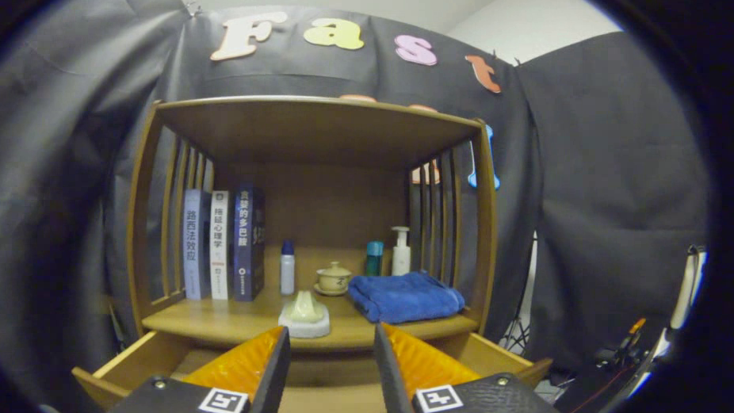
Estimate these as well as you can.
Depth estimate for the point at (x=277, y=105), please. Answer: 36.6 cm
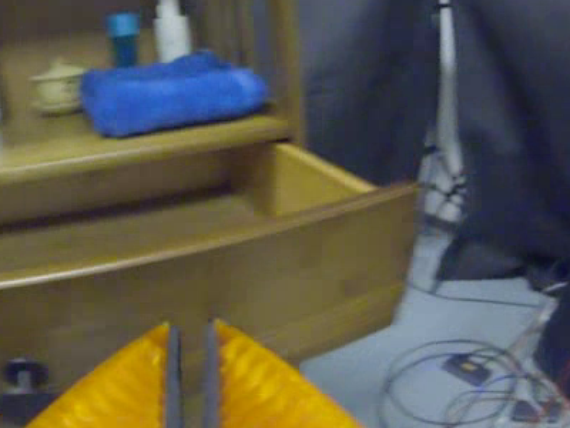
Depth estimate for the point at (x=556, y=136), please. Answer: 93.7 cm
